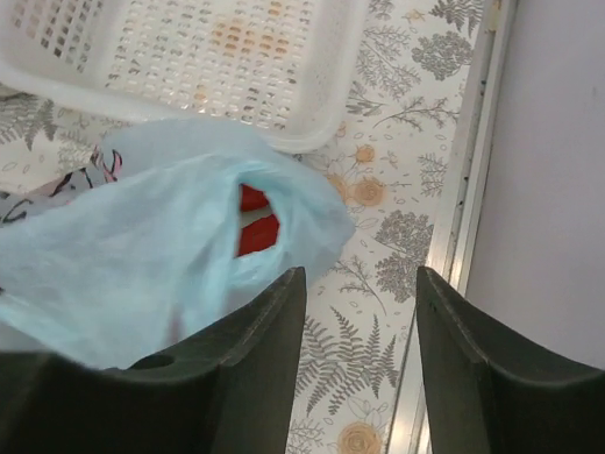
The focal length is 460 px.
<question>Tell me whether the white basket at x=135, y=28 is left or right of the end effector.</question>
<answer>left</answer>
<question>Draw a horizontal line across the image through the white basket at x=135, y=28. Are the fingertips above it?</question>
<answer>no</answer>
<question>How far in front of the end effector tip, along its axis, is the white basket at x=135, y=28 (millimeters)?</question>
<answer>about 337 mm</answer>
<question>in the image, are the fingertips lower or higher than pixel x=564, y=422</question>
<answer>higher</answer>
